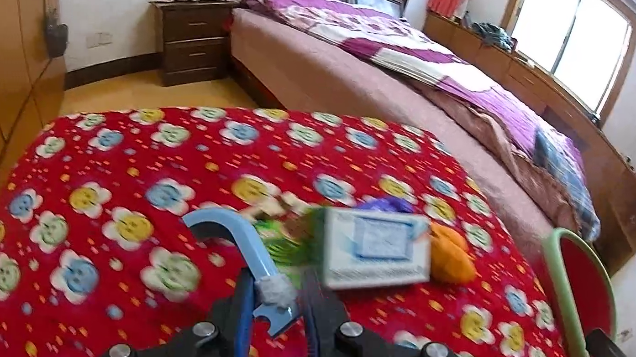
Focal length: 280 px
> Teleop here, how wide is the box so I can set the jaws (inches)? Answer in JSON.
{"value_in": 1.9}
